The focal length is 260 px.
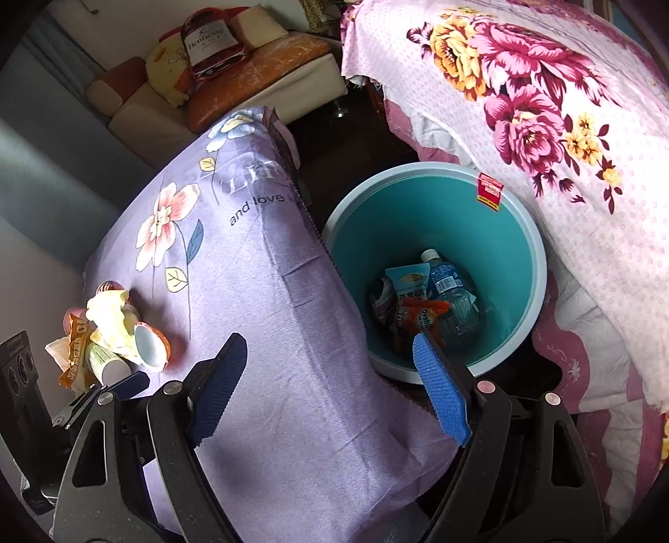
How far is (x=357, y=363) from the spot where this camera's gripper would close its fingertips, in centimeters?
5.4

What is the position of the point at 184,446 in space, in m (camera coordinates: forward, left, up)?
(0.048, 0.039, -0.047)

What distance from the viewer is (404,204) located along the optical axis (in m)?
0.314

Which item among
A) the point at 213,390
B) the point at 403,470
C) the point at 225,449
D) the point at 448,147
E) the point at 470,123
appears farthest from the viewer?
the point at 448,147

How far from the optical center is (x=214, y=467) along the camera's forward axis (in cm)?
16.2

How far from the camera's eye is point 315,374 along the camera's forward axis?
0.167 metres

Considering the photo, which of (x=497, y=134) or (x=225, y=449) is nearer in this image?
(x=225, y=449)

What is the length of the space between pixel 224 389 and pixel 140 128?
3.437 feet

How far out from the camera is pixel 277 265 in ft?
0.692

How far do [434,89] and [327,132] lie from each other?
33.71 inches

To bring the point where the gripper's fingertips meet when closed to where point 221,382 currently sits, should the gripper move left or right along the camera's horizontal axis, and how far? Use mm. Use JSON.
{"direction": "left", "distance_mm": 43}

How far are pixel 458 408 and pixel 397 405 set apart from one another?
0.390 feet

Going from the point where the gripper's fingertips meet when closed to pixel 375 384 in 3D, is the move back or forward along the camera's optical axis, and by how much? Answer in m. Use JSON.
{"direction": "forward", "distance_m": 0.036}

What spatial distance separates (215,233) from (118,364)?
21.7 centimetres

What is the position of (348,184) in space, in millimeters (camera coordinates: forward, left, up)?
(937, -67, 319)

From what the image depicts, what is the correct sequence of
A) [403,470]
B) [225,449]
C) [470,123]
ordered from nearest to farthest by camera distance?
[403,470]
[225,449]
[470,123]

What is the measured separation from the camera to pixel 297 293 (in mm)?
197

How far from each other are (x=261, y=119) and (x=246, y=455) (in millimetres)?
484

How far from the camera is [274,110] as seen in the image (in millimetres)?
451

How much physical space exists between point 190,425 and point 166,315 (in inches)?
9.46

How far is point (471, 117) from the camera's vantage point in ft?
0.896

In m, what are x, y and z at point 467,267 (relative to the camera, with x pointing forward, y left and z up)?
(0.377, -0.223, 0.002)

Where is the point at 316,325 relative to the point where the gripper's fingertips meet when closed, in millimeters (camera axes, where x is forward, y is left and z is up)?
(54, 11, -5)

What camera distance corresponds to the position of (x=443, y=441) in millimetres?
152

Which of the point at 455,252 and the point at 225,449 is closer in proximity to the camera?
the point at 225,449

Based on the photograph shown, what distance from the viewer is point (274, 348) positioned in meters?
0.187
